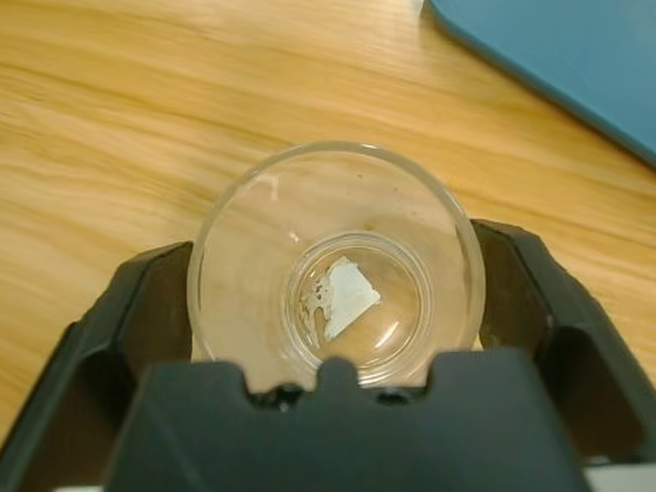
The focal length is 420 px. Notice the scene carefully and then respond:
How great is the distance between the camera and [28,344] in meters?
0.202

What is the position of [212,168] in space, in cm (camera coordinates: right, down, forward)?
(-5.5, -3.7, 20.5)

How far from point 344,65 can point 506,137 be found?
83 millimetres

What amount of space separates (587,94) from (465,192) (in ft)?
0.220

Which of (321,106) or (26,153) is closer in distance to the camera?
(321,106)

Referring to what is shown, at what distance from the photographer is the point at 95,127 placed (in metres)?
0.221

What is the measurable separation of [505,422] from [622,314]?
148mm

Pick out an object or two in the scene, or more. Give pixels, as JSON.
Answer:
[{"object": "small clear glass cup", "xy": [338, 276]}]

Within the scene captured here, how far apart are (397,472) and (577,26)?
0.712ft

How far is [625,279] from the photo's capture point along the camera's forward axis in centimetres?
16.4

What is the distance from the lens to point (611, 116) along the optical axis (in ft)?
0.586

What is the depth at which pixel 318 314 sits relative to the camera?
0.575 feet

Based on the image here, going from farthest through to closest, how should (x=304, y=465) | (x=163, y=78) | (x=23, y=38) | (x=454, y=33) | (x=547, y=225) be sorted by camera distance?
(x=23, y=38) → (x=163, y=78) → (x=454, y=33) → (x=547, y=225) → (x=304, y=465)

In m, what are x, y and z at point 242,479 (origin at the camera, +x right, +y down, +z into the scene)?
(-0.009, 0.025, 0.044)

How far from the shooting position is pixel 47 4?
9.62 inches

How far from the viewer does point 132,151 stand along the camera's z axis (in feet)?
0.704

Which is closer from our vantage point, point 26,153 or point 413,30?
point 413,30

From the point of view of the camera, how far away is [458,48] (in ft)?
0.649
